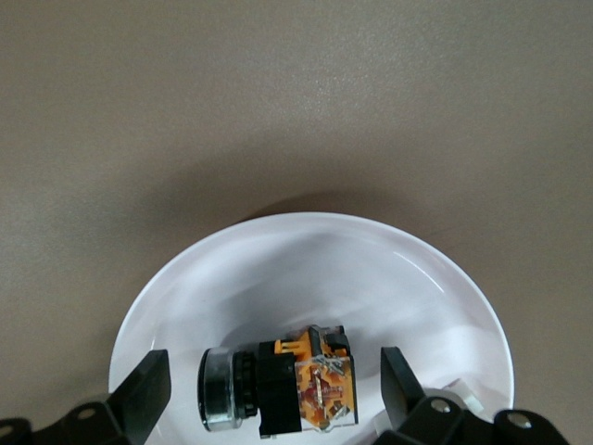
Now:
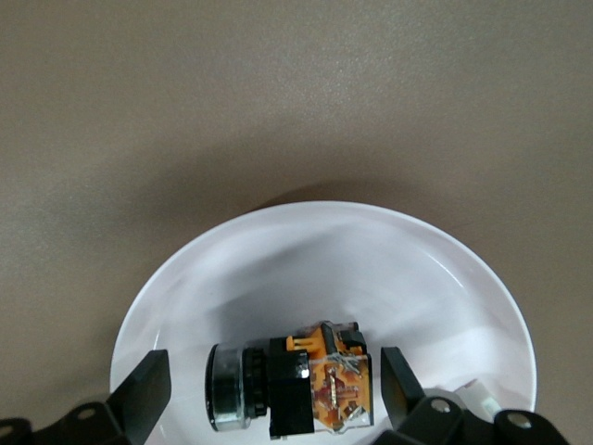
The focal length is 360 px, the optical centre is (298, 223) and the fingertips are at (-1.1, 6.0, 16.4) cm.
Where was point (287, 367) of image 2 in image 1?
[275, 369]
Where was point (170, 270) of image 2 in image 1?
[164, 279]
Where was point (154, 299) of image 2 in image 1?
[149, 307]
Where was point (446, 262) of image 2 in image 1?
[426, 268]
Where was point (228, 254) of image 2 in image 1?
[220, 262]
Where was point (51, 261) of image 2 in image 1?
[52, 273]
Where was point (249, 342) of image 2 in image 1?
[240, 346]
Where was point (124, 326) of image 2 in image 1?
[121, 333]
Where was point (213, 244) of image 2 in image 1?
[204, 253]
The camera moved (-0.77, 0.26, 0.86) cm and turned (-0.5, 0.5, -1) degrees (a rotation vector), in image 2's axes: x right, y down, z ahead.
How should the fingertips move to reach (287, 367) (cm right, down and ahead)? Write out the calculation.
Same point in image 1: (275, 369)
Lens distortion: small
With the camera's turn undone = (275, 369) rotated by (0.5, -0.5, 1) degrees = (269, 365)
Parallax in x = 269 - 287 = -18 px
Pixels from centre = 269 - 298 = -29 px
Depth = (focal length * move right - pixels from centre * move ahead) / parallax = (360 * (-0.77) - (-29) * 0.86) / (-18) = (-277.2 - (-24.94)) / (-18) = -252.26 / (-18) = 14.0 cm
Right of the camera = (x - centre x) * depth / focal length = (287 - 298) * 14.0 / 360 = -0.4 cm
Down from the camera = (y - centre y) * depth / focal length = (367 - 223) * 14.0 / 360 = 5.6 cm
From the fingertips = (right, down, depth) - fingertips = (-0.4, 5.6, 14.0) - (-1.1, 6.0, 16.4) = (0.7, -0.4, -2.4) cm
Between the fingers? yes
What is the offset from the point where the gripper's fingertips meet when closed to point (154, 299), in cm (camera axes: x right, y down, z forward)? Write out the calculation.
Same point in image 1: (149, 307)
Lens distortion: small
With the camera's turn undone = (149, 307) rotated by (0.5, -0.5, 1) degrees = (144, 301)
Parallax in x = 144 - 154 = -10 px
Pixels from centre = 144 - 298 = -154 px
Depth = (focal length * move right - pixels from centre * move ahead) / parallax = (360 * (-0.77) - (-154) * 0.86) / (-10) = (-277.2 - (-132.44)) / (-10) = -144.76 / (-10) = 14.5 cm
Right of the camera = (x - centre x) * depth / focal length = (154 - 298) * 14.5 / 360 = -5.8 cm
Down from the camera = (y - centre y) * depth / focal length = (299 - 223) * 14.5 / 360 = 3.1 cm
From the fingertips = (right, down, depth) - fingertips = (-5.8, 3.1, 14.5) - (-1.1, 6.0, 16.4) = (-4.7, -2.9, -1.9) cm
Between the fingers? no
